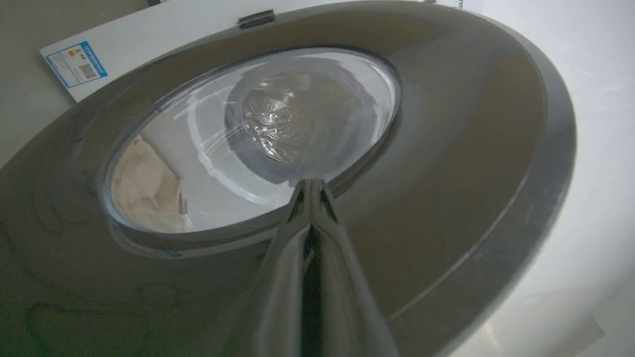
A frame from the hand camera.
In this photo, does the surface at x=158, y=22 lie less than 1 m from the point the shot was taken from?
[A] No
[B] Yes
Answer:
B
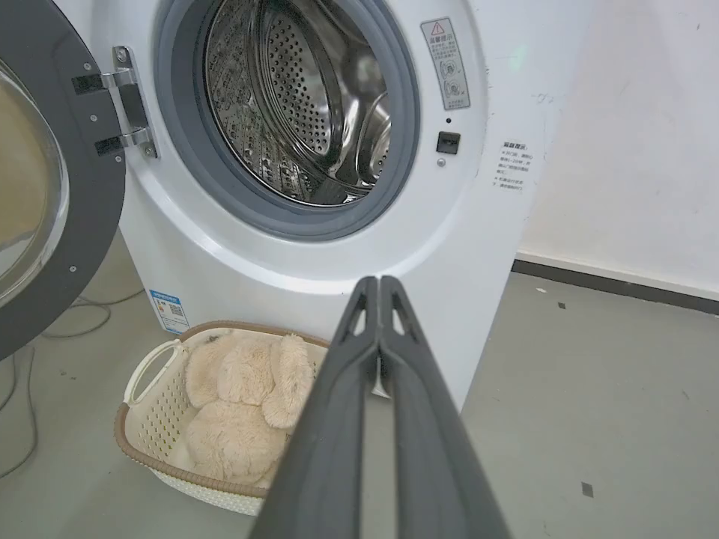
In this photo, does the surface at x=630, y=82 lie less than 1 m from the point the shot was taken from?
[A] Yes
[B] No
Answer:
A
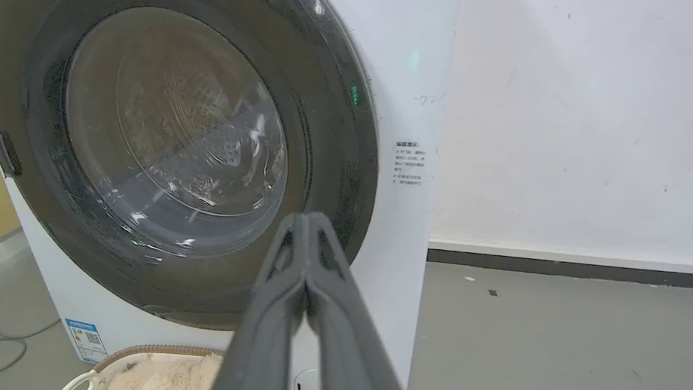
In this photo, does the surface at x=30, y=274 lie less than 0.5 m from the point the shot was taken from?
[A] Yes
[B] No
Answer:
B
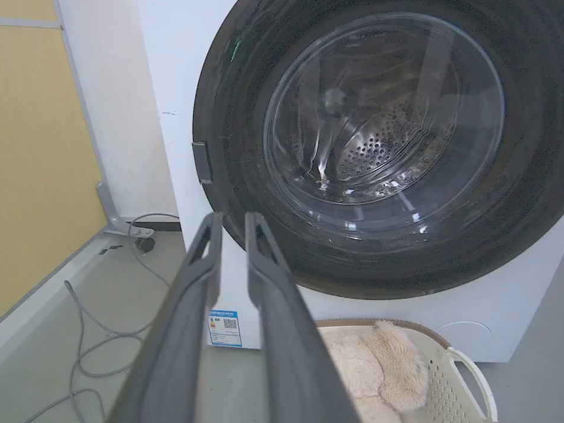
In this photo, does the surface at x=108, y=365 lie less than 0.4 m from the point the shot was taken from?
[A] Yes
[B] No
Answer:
B
